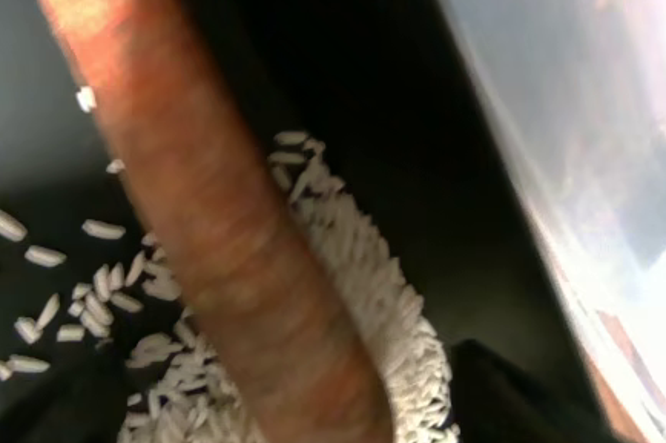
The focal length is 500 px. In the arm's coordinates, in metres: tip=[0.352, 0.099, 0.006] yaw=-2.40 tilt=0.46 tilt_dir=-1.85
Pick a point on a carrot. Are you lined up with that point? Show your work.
Carrot: at (260, 295)
Spot straight below the gripper: (277, 367)
Error right in the picture ≈ -0.007 m
Error up in the picture ≈ 0.020 m
Picture right, in the arm's axes = (cos(yaw), sin(yaw)) = (cos(-2.40), sin(-2.40)) = (-0.737, -0.675)
Picture up, in the arm's axes = (-sin(yaw), cos(yaw)) = (0.675, -0.737)
Move = error right * picture right + error up * picture up = -0.007 * (-0.737, -0.675) + 0.020 * (0.675, -0.737) = (0.019, -0.010) m
New position = tip + move = (0.352, 0.099) + (0.019, -0.010) = (0.371, 0.089) m
Length of the move = sqrt(0.019^2 + (-0.010)^2) = 0.021 m
Lined up (within 0.02 m)? 0.021 >= 0.02, so no
